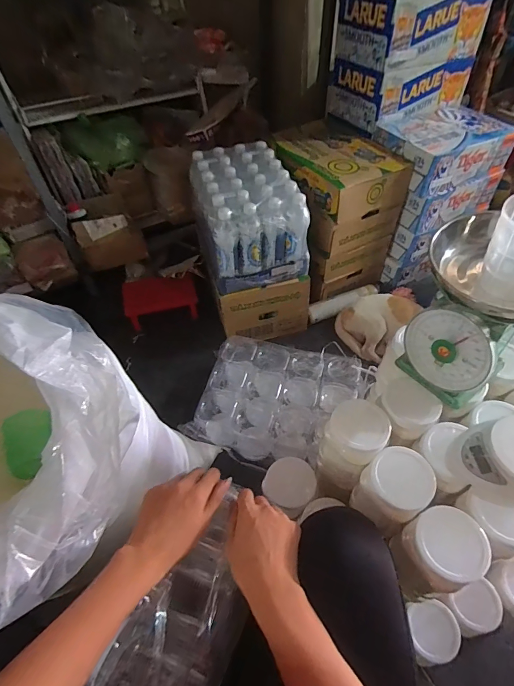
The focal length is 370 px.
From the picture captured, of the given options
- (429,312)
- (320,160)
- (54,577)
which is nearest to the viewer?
(54,577)

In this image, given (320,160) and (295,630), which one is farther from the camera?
(320,160)

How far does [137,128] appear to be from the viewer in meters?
1.40

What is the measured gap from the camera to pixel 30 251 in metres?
1.18

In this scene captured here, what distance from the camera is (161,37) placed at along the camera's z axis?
49.83 inches

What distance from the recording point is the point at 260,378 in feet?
3.36

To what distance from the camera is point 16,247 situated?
3.811ft

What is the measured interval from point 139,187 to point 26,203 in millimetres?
394

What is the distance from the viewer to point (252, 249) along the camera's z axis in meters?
1.00

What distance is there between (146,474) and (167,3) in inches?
64.08

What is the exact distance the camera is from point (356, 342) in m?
1.19

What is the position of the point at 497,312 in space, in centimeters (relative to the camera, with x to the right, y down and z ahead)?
(31.9, -3.9, 48.2)

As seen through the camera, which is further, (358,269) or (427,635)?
(358,269)

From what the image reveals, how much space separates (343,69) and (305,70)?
1.491 ft

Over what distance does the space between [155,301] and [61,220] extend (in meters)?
0.40

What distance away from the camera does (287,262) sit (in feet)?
3.46

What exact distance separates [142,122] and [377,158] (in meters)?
0.87

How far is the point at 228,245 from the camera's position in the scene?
3.159ft

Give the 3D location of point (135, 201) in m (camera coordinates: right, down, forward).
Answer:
(-0.450, -0.521, 1.408)

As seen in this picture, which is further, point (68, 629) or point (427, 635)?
point (427, 635)

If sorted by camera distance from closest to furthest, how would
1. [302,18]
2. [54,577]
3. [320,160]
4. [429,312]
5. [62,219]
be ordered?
[54,577] < [429,312] < [320,160] < [62,219] < [302,18]

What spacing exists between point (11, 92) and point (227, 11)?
0.98 meters

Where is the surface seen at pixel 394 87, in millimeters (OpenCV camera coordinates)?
(407, -752, 1114)
